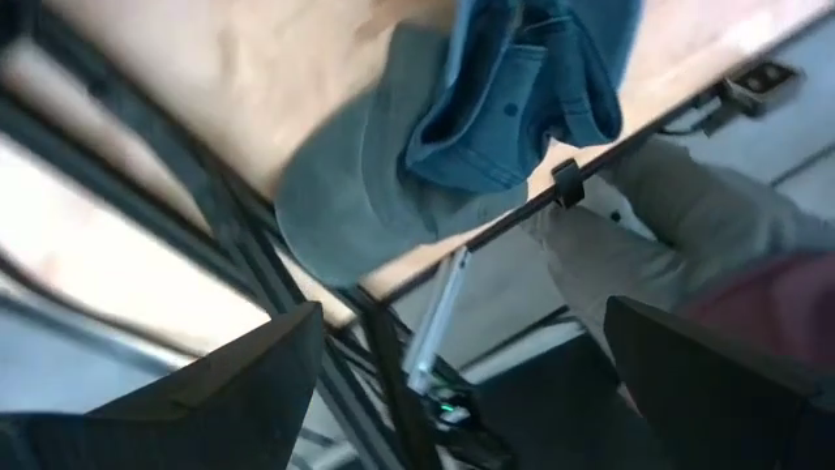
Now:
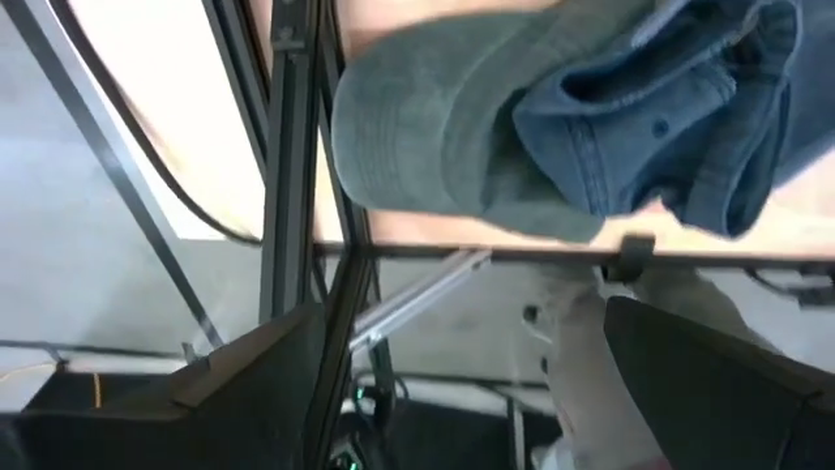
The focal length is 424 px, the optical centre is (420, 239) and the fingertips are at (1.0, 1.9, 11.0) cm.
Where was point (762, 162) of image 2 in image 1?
[596, 75]
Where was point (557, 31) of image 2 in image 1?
[396, 99]
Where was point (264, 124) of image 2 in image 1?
[240, 277]
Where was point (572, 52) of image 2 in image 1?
[416, 110]
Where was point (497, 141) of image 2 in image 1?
[410, 189]
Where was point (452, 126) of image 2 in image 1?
[373, 198]
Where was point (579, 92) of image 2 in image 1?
[438, 136]
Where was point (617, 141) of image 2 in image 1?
[489, 138]
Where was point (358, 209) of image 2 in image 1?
[352, 288]
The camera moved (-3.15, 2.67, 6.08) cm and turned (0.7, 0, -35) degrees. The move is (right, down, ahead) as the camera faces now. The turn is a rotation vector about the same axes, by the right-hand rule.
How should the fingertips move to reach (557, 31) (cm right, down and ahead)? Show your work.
Same point in image 1: (396, 99)
Lens distortion: small
With the camera's turn undone = (396, 99) rotated by (-0.7, 0, 35) degrees = (479, 116)
Parallax in y = 116 - 31 = 85 px
Pixels from centre = 116 - 239 = -123 px
Depth = (focal length × move down - pixels from centre × move ahead) / parallax = (424 × 2.67 - (-123) × 6.08) / 85 = (1132.08 - (-747.84)) / 85 = 1879.92 / 85 = 22.1 cm
Right of the camera = (x - centre x) × depth / focal length = (557 - 420) × 22.1 / 424 = 7.1 cm
Down from the camera = (y - centre y) × depth / focal length = (31 - 239) × 22.1 / 424 = -10.8 cm
Offset = (right, down, depth) - fingertips = (7.1, -10.8, 22.1) - (1.0, 1.9, 11.0) = (6.1, -12.7, 11.1) cm
Between the fingers? no
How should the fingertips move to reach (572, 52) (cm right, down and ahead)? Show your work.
Same point in image 1: (416, 110)
Lens distortion: small
With the camera's turn undone = (416, 110) rotated by (-0.7, 0, 35) degrees = (489, 136)
Parallax in y = 136 - 52 = 84 px
Pixels from centre = 136 - 239 = -103 px
Depth = (focal length × move down - pixels from centre × move ahead) / parallax = (424 × 2.67 - (-103) × 6.08) / 84 = (1132.08 - (-626.24)) / 84 = 1758.32 / 84 = 20.9 cm
Right of the camera = (x - centre x) × depth / focal length = (572 - 420) × 20.9 / 424 = 7.5 cm
Down from the camera = (y - centre y) × depth / focal length = (52 - 239) × 20.9 / 424 = -9.2 cm
Offset = (right, down, depth) - fingertips = (7.5, -9.2, 20.9) - (1.0, 1.9, 11.0) = (6.5, -11.1, 9.9) cm
Between the fingers? no
